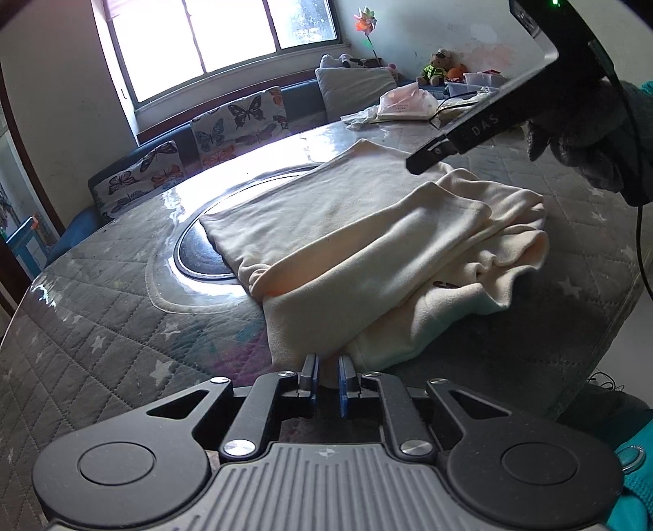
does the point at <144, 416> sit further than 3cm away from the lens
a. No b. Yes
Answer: b
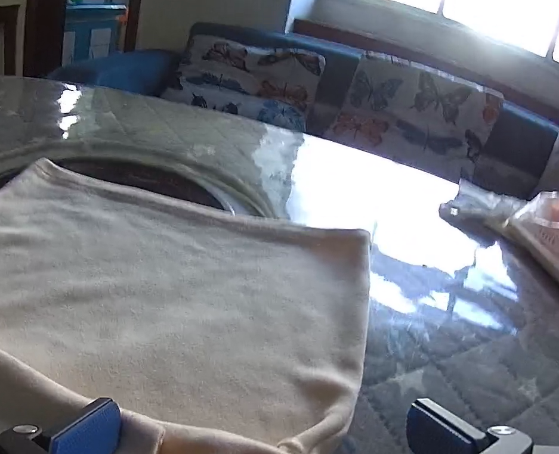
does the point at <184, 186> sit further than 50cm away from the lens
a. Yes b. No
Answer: b
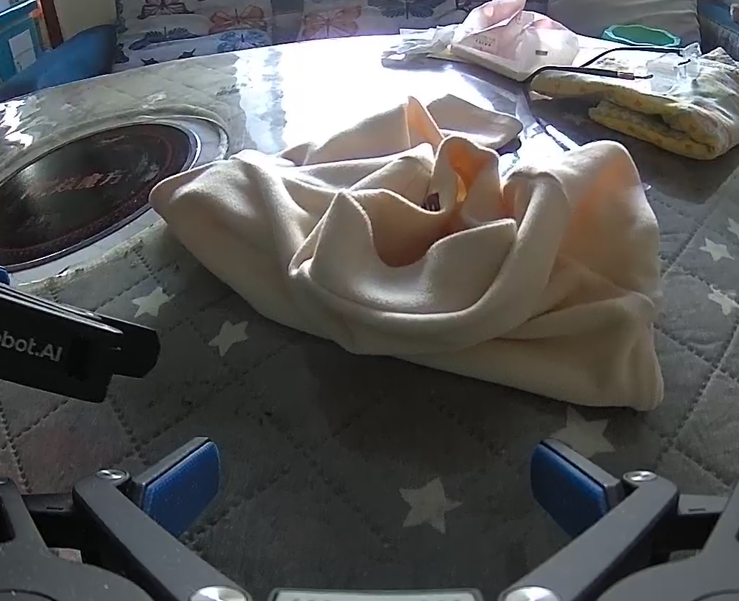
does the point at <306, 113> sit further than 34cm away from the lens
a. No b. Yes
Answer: b
